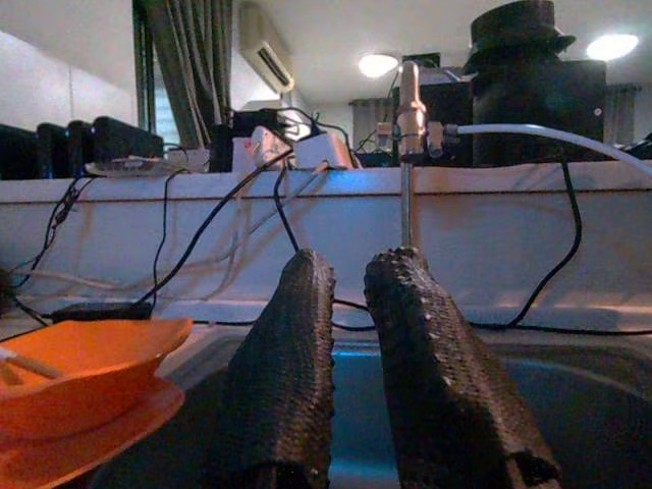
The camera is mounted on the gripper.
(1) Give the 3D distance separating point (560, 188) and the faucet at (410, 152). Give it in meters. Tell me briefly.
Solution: The real-world distance between point (560, 188) and the faucet at (410, 152) is approximately 0.297 metres.
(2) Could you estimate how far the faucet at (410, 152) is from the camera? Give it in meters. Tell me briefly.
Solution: The faucet at (410, 152) appears at a camera distance of 0.348 metres.
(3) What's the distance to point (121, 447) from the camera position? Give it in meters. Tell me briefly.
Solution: The range from the camera to point (121, 447) is 0.265 metres.
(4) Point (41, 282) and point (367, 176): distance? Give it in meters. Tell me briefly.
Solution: Straight-line distance, point (41, 282) to point (367, 176): 0.578 metres.
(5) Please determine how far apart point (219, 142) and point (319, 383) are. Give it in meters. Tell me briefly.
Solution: The distance of point (219, 142) from point (319, 383) is about 0.665 metres.
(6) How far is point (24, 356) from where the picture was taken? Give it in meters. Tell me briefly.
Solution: The camera is separated from point (24, 356) by 0.371 metres.
